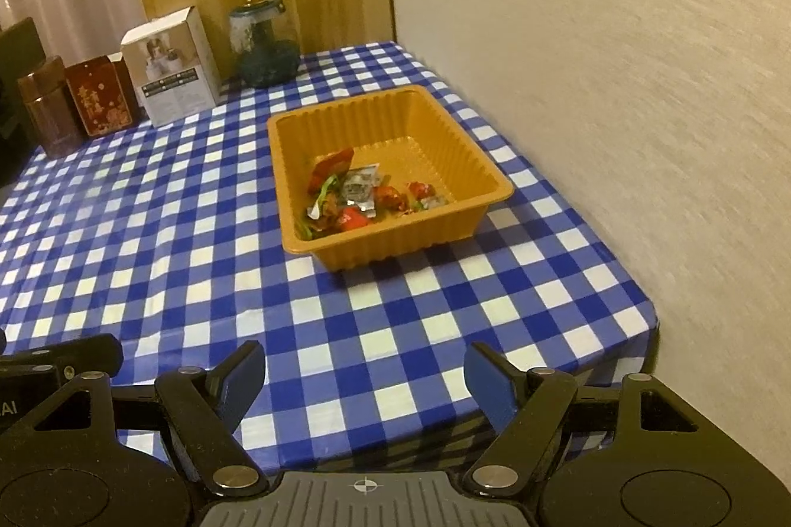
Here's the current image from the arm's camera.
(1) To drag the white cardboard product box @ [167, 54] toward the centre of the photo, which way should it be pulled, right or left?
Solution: right
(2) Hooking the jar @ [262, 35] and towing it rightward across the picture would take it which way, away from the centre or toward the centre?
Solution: toward the centre
